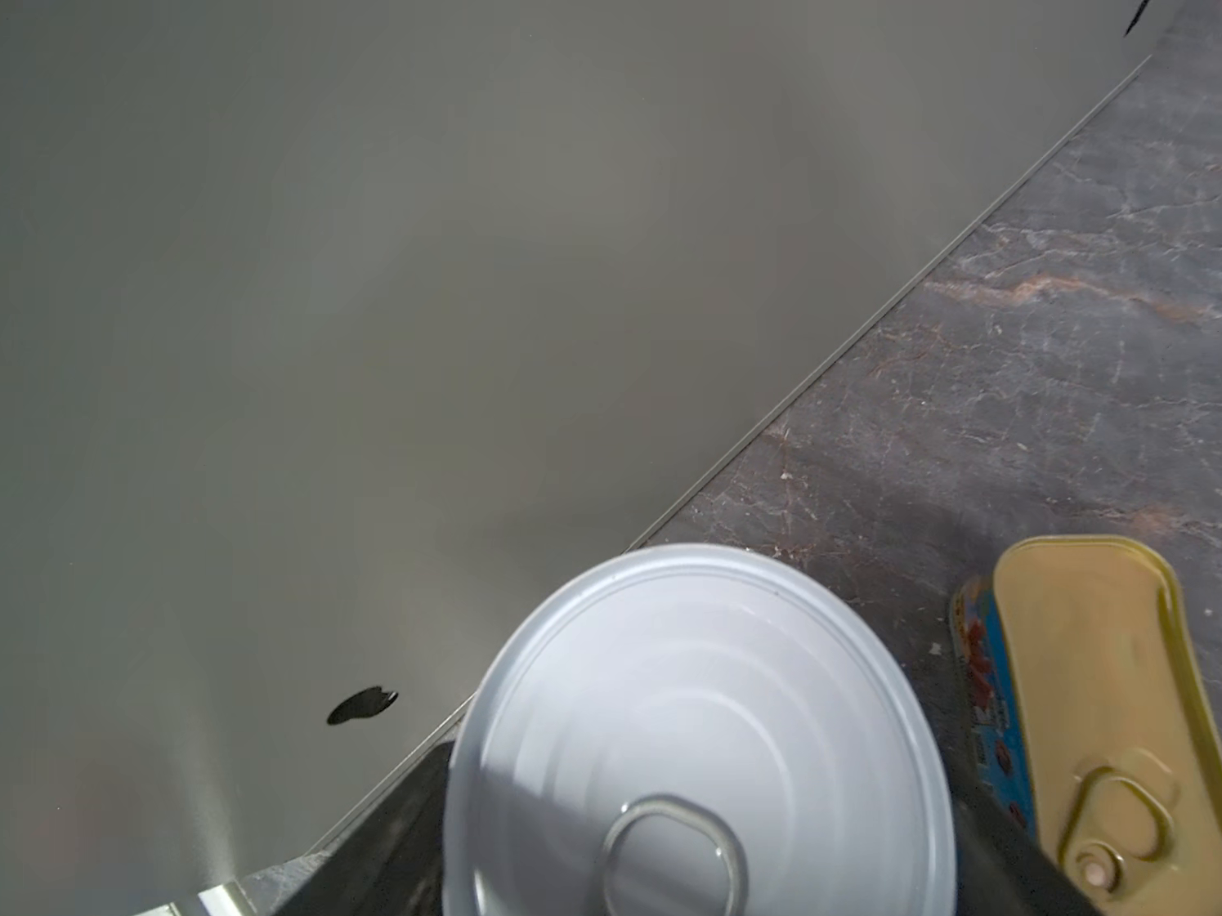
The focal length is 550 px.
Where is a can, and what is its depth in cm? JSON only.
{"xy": [700, 808], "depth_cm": 8.5}
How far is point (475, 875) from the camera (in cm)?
8.3
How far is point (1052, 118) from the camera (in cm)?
25.4
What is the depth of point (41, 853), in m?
0.116
